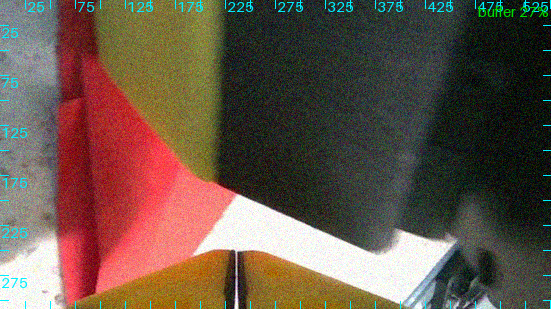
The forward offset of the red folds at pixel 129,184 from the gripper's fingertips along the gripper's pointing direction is 2 centimeters.
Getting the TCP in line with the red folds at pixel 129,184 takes 3 centimeters left and 1 centimeter up.
